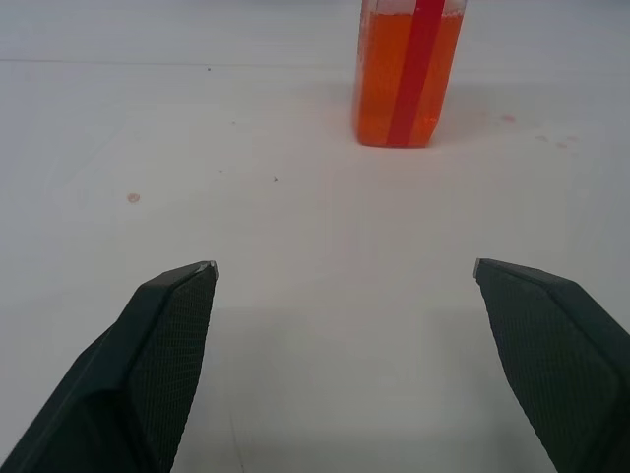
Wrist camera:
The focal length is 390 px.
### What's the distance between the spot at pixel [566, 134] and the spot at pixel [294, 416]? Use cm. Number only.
20.9

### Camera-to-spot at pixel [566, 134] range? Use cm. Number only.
21.3

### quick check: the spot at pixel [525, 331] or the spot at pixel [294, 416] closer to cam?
spot at pixel [525, 331]

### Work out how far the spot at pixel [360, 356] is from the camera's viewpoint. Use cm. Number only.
11.5

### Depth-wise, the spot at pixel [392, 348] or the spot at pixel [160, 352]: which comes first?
spot at pixel [160, 352]

